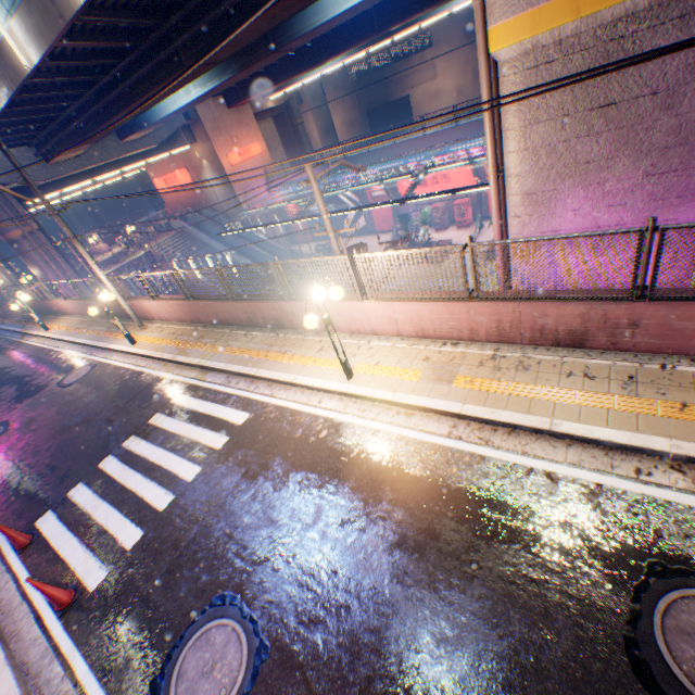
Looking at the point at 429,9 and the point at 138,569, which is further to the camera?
the point at 429,9

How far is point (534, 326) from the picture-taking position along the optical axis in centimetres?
654

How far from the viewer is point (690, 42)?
10.5ft

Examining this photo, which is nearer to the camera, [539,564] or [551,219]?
[539,564]

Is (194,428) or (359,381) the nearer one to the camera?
(359,381)

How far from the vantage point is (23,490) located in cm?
881

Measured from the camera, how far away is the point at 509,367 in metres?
6.61

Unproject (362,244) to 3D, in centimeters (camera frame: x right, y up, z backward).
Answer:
(48, 335, -1136)

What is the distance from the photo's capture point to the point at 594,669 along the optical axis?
341cm

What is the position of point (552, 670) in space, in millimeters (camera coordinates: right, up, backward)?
(2058, -3248, -3494)

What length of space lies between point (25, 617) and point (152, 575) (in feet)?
7.71

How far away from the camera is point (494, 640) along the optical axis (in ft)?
12.5

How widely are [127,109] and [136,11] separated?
5535 mm

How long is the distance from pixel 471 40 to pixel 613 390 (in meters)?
47.2

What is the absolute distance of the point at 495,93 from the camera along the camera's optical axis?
6.72 meters

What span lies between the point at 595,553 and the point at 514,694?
1.77 meters

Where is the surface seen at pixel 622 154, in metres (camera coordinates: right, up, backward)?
(4.49, 3.14, -5.67)

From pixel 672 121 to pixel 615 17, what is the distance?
168 centimetres

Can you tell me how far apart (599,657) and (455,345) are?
17.0 ft

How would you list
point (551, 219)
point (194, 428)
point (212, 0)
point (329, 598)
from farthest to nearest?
1. point (212, 0)
2. point (194, 428)
3. point (551, 219)
4. point (329, 598)

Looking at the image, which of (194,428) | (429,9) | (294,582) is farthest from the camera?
(429,9)

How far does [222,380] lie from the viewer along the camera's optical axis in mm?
9969

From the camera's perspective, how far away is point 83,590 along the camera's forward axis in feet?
19.5
